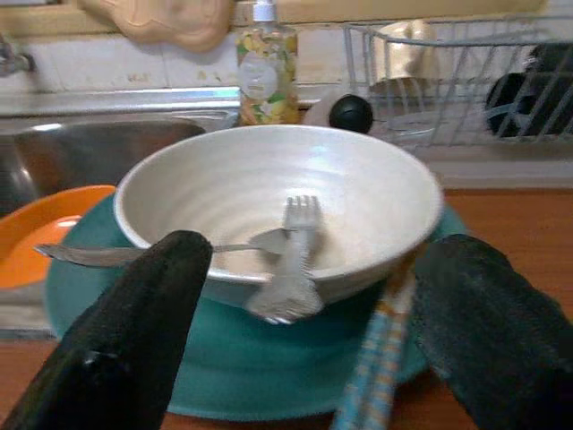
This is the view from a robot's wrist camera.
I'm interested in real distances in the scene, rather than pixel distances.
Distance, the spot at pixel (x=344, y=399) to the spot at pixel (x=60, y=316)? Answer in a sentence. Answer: It's about 0.133 metres.
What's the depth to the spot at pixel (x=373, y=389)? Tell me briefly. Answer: 0.124 metres or so.
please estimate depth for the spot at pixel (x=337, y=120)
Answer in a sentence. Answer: It's about 0.370 metres away.
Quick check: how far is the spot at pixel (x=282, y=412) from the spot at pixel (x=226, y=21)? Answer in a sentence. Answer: They're about 0.560 metres apart.
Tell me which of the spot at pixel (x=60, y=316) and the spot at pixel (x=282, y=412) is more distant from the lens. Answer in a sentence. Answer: The spot at pixel (x=60, y=316) sits farther back.
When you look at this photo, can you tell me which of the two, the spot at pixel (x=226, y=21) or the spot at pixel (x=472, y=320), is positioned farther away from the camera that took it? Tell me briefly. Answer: Probably the spot at pixel (x=226, y=21).
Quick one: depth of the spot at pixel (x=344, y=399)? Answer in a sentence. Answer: The spot at pixel (x=344, y=399) sits about 0.121 metres away.
